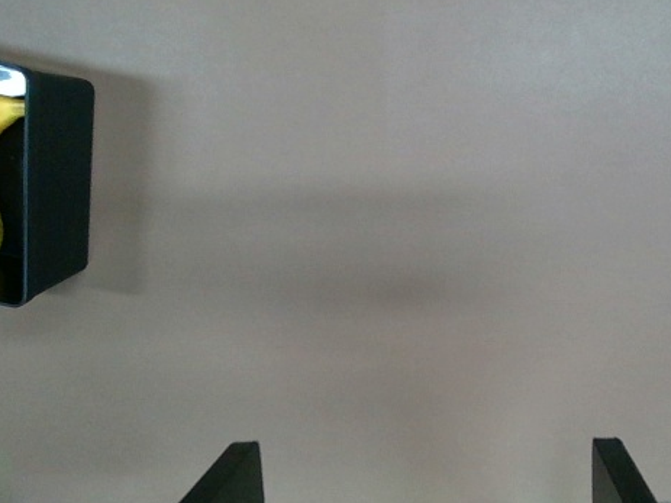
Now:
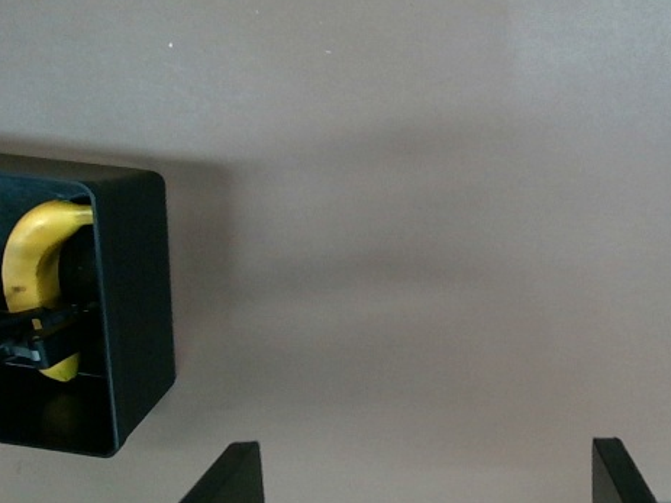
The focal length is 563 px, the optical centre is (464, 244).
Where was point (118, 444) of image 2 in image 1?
[25, 298]
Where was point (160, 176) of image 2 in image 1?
[91, 85]
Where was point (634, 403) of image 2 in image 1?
[469, 310]
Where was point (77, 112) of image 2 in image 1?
[23, 22]
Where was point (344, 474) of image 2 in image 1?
[226, 361]
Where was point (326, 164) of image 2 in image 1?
[231, 87]
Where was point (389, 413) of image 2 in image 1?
[268, 307]
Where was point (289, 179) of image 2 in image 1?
[199, 96]
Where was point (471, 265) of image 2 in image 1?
[343, 182]
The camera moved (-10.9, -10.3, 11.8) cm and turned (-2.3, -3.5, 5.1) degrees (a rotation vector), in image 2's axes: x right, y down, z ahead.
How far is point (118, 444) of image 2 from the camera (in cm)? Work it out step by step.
In image 1: (25, 298)
Lens distortion: small
Corrected for the turn = (25, 298) rotated by (2.3, 3.5, -5.1) degrees = (85, 309)
Shift in y = 309 - 444 = -135 px
Pixels from centre = 309 - 244 = 65 px
Depth = (focal length × move down - pixels from centre × move ahead) / shift = (563 × (-10.3) - 65 × 11.8) / (-135) = (-5798.9 - 767) / (-135) = -6565.9 / (-135) = 48.6 cm
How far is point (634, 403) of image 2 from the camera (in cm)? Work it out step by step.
In image 1: (469, 310)
Lens distortion: small
Corrected for the turn = (469, 310) rotated by (2.3, 3.5, -5.1) degrees = (508, 285)
Shift in x = 508 - 634 = -126 px
Pixels from centre = 508 - 464 = 44 px
Depth = (focal length × move right - pixels from centre × move ahead) / shift = (563 × (-10.9) - 44 × 11.8) / (-126) = (-6136.7 - 519.2) / (-126) = -6655.9 / (-126) = 52.8 cm
